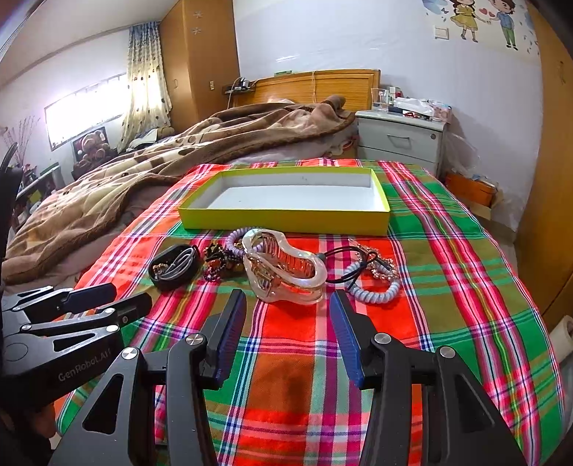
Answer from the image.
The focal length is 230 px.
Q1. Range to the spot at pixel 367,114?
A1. I'd say 84.2 centimetres.

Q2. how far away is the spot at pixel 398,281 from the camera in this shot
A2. Roughly 18.7 centimetres.

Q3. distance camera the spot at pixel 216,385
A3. It's 6.2 centimetres away.

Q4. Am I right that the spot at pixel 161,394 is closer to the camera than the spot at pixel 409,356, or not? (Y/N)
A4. N

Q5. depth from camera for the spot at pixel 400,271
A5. 20.4 centimetres from the camera.

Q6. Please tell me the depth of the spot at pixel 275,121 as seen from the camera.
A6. Its depth is about 116.1 centimetres.

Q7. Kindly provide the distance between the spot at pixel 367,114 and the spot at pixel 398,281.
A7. The distance is about 89.4 centimetres.

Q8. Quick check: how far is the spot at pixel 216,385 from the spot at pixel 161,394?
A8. 10.9 centimetres

